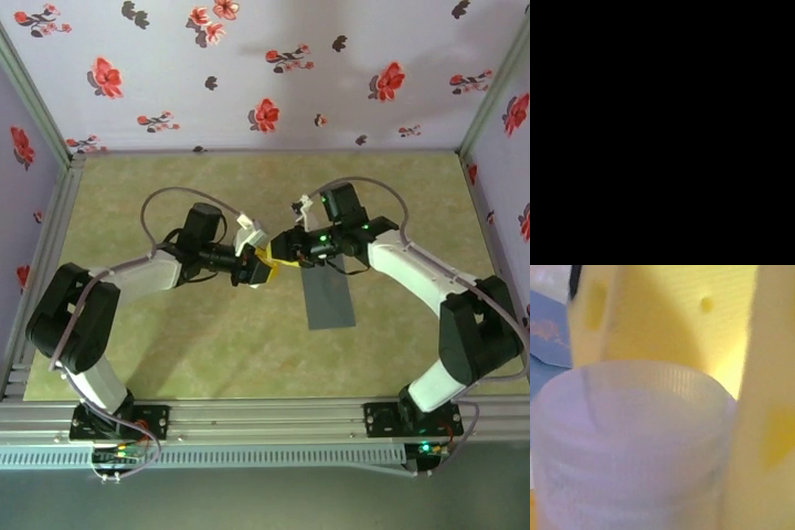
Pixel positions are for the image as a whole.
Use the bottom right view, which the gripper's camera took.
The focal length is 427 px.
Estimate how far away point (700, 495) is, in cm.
4.3
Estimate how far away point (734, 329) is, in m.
0.084
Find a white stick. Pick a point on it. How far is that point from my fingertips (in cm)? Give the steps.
Where the fingertips would meet: pixel (633, 475), depth: about 9.5 cm
White stick: pixel (628, 485), depth: about 4.2 cm
Ahead = object depth - fingertip depth = 4.2 - 9.5 = -5.3 cm
Right of the fingertips: about -0.1 cm
Down from the fingertips: about -1.6 cm
Straight-line distance = sqrt(ahead^2 + right^2 + down^2) = sqrt((-5.3)^2 + (-0.1)^2 + (-1.6)^2) = 5.5 cm
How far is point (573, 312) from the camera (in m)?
0.087
